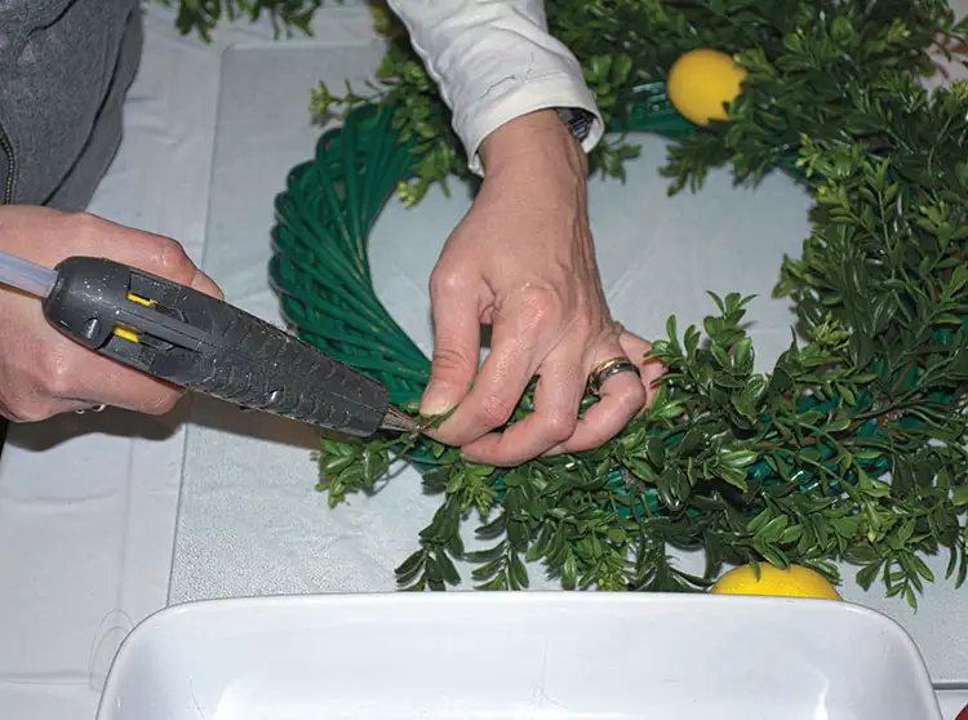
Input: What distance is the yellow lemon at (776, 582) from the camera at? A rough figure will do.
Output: 94 cm
